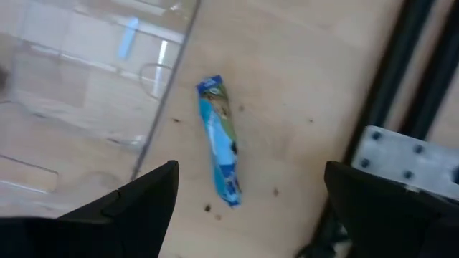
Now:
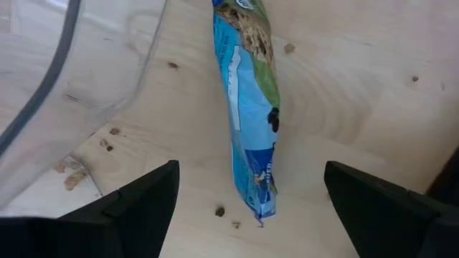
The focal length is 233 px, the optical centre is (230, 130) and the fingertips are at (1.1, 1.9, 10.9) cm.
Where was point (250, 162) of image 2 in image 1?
[223, 172]
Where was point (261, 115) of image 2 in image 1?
[226, 145]
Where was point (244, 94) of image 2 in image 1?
[216, 135]
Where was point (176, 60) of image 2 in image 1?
[179, 118]
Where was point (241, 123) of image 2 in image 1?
[216, 151]
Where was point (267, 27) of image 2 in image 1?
[226, 100]
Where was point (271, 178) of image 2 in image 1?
[236, 181]
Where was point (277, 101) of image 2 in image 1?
[234, 138]
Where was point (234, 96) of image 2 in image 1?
[211, 136]
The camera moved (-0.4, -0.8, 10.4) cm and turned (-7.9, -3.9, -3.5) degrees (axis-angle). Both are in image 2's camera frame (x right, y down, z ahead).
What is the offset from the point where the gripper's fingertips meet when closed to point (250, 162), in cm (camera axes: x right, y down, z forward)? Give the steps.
Same point in image 1: (223, 172)
Lens distortion: small, but there's too little parallax to triangulate reliably
Depth: about 12.2 cm
Right of the camera = (x - centre x) * depth / focal length = (250 - 230) * 12.2 / 233 = 1.0 cm
Down from the camera = (y - centre y) * depth / focal length = (162 - 130) * 12.2 / 233 = 1.7 cm
From the fingertips = (right, down, depth) - fingertips = (1.0, 1.7, 12.2) - (1.1, 1.9, 10.9) = (-0.1, -0.2, 1.3) cm
Between the fingers? maybe
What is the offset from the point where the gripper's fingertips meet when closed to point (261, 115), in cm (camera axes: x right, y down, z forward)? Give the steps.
Same point in image 1: (226, 145)
Lens distortion: small
Without the rotation = (226, 145) rotated by (7.9, 3.9, 3.5) degrees = (242, 113)
Parallax in x = 242 - 261 = -19 px
Pixels from centre = 242 - 230 = 12 px
Depth = (focal length * move right - pixels from centre * move ahead) / parallax = (233 * (-0.4) - 12 * 10.4) / (-19) = (-93.2 - 124.8) / (-19) = -218 / (-19) = 11.5 cm
Right of the camera = (x - centre x) * depth / focal length = (261 - 230) * 11.5 / 233 = 1.5 cm
Down from the camera = (y - centre y) * depth / focal length = (115 - 130) * 11.5 / 233 = -0.7 cm
From the fingertips = (right, down, depth) - fingertips = (1.5, -0.7, 11.5) - (1.1, 1.9, 10.9) = (0.4, -2.6, 0.6) cm
Between the fingers? no
